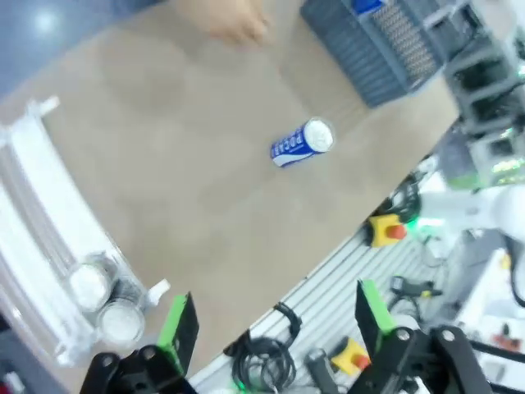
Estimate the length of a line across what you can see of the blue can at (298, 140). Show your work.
Physical size ≈ 4.7 cm
Edges: (293, 131), (309, 157)
Apparent size = √((309 - 293)² + (157 - 131)²) = 31 px
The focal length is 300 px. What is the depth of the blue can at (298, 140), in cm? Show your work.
Distance = focal length × physical size / apparent size = 300 × 4.7 / 31 = 45.5 cm
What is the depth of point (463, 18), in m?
2.18
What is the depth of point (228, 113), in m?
0.50
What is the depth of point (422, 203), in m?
0.82
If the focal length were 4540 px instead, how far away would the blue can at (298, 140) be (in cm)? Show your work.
Distance = focal length × physical size / apparent size = 4540 × 4.7 / 31 = 688.3 cm
